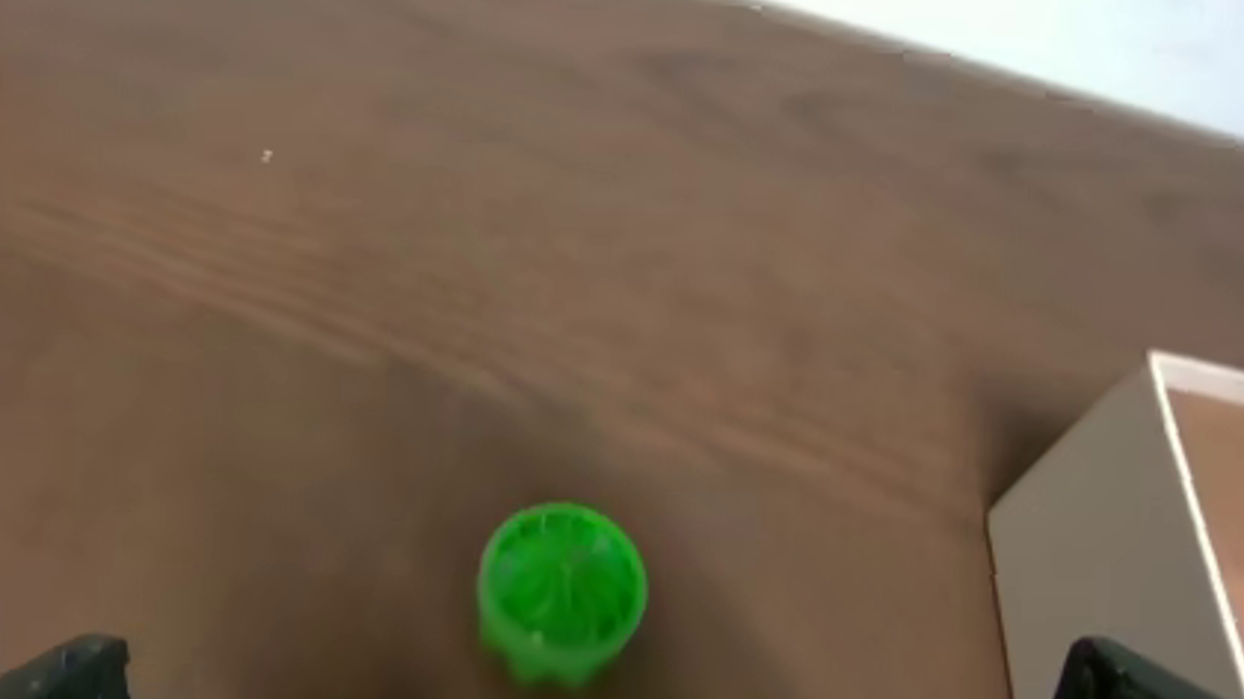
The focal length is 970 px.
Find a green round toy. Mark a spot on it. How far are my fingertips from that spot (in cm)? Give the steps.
Where the fingertips would meet: pixel (570, 691), depth ≈ 9.5 cm
Green round toy: pixel (561, 567), depth ≈ 29.6 cm
Ahead = object depth - fingertip depth = 29.6 - 9.5 = 20.1 cm
Right of the fingertips ≈ -0.5 cm
Down from the fingertips ≈ 3.3 cm
Straight-line distance = sqrt(ahead^2 + right^2 + down^2) = sqrt(20.1^2 + (-0.5)^2 + 3.3^2) = 20.4 cm
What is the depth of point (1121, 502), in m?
0.287
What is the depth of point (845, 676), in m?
0.319
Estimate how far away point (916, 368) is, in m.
0.415
